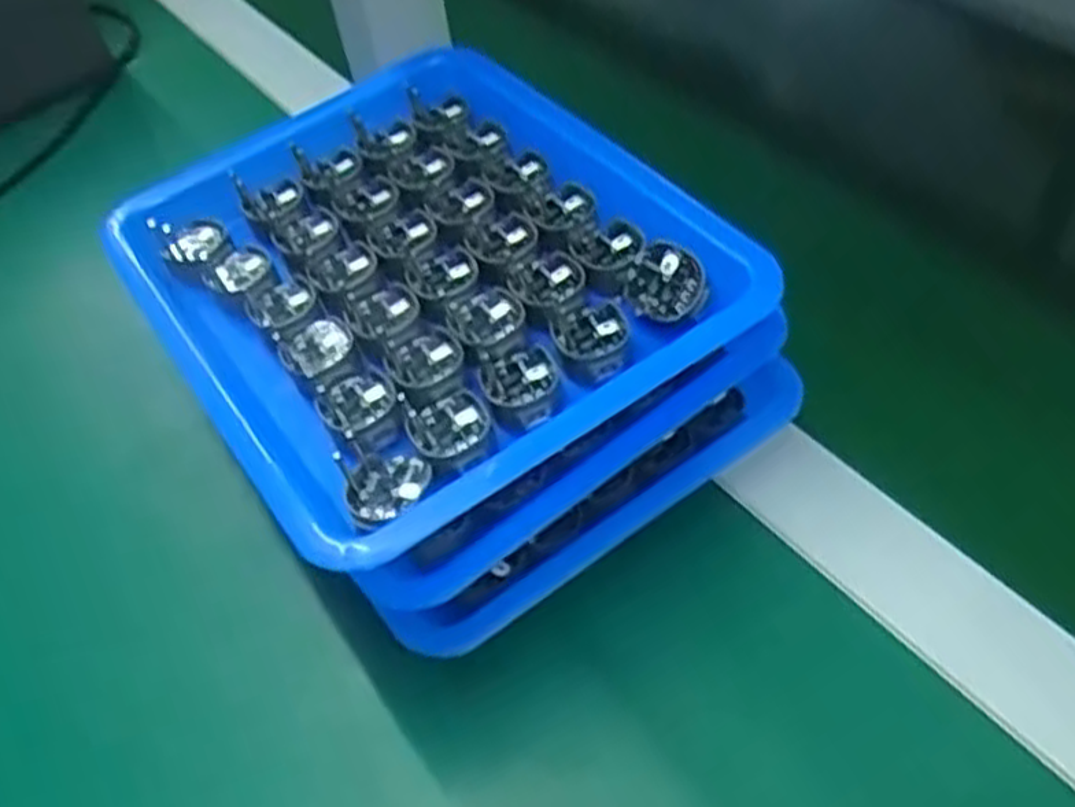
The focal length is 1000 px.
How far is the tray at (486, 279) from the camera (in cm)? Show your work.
Endpoints: (288, 537), (765, 248)
Real size ~ 20.1 cm
Size in the image = sqrt((765 - 288)**2 + (537 - 248)**2) = 558 px
Depth = focal length * real size / size in the image = 1000 * 20.1 / 558 = 36.0 cm
